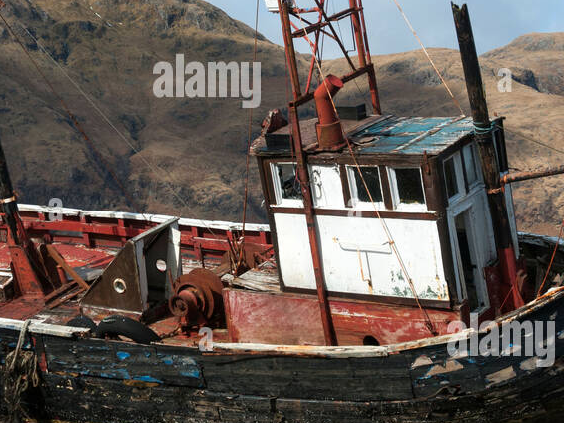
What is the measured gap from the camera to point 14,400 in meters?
15.8

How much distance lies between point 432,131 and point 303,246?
2727mm

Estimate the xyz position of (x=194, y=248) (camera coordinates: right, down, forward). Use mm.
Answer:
(-2010, 847, 21069)

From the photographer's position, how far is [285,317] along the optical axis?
14748 millimetres

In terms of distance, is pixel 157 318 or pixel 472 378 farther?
pixel 157 318

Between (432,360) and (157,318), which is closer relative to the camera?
(432,360)

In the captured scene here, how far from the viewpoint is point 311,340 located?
1460 centimetres

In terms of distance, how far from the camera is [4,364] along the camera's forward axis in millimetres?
16043

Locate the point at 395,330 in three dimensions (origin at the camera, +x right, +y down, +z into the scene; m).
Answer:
(1.69, 1.77, 14.22)

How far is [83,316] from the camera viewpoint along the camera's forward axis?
16.7m

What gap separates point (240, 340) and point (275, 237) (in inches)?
70.1

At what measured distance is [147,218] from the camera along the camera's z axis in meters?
21.4

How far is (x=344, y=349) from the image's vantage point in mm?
13434

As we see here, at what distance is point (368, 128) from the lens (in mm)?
15332

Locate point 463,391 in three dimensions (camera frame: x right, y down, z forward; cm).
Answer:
(249, 247, 1326)

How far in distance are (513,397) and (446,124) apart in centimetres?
437

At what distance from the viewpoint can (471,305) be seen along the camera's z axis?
14.3 metres

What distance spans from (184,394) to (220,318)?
203 centimetres

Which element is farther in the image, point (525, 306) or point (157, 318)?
point (157, 318)

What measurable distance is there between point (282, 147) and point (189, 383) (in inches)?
157

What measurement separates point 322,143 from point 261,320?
3.02m
